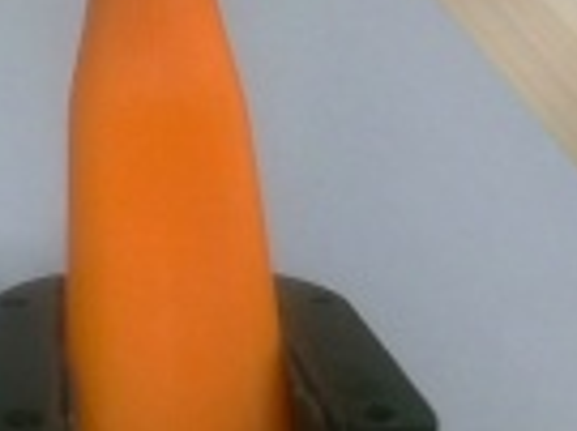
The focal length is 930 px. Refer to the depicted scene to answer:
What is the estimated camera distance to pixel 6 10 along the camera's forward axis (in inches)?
8.51

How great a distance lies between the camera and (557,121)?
30.9 centimetres

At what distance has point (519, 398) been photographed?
205mm

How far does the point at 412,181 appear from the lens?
0.234 m

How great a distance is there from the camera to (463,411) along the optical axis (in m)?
0.196

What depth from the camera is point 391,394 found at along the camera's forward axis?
0.083m

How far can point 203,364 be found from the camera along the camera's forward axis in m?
0.081

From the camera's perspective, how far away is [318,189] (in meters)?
0.220

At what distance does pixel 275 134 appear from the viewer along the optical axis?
0.226 meters

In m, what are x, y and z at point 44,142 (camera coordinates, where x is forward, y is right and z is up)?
(0.195, -0.052, 0.016)
